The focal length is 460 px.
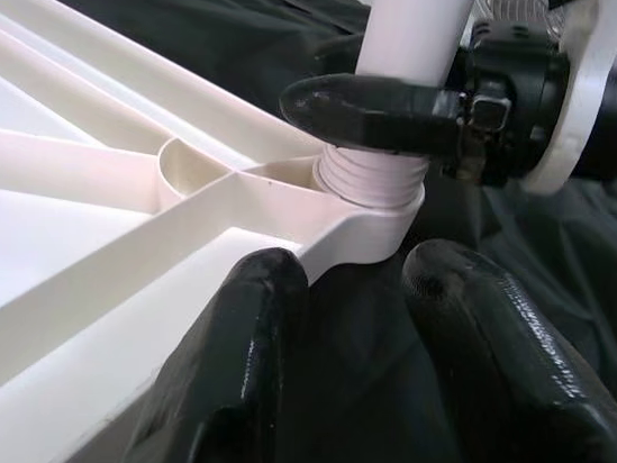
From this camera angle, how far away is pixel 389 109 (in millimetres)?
158

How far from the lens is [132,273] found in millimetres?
150

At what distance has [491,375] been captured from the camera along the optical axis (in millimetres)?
63

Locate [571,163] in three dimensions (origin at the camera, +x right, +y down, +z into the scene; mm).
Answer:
(93, -24, 158)

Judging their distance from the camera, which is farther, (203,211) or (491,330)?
(203,211)

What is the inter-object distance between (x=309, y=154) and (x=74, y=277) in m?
0.122

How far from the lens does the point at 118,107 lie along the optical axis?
0.221 metres

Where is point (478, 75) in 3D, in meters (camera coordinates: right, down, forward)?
(0.060, -0.055, 0.160)

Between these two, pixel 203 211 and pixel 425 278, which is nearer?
pixel 425 278

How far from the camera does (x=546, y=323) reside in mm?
66

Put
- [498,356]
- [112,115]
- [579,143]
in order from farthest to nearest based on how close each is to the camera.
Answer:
1. [112,115]
2. [579,143]
3. [498,356]

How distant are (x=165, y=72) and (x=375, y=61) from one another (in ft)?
0.396

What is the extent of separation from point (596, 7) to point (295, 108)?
10.4cm

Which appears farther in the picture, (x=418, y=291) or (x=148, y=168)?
(x=148, y=168)

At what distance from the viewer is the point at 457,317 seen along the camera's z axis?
0.238 ft

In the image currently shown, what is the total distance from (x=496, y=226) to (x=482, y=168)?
0.394ft

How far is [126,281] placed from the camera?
0.489 feet

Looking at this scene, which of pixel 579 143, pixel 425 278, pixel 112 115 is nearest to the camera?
pixel 425 278

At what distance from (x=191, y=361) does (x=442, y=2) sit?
14.5cm

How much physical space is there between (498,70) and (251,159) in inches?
4.72

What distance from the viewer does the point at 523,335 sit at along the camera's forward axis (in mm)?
63

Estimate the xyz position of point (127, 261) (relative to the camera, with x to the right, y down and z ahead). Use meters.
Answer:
(-0.058, 0.010, 0.148)

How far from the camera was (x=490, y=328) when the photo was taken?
0.214 feet
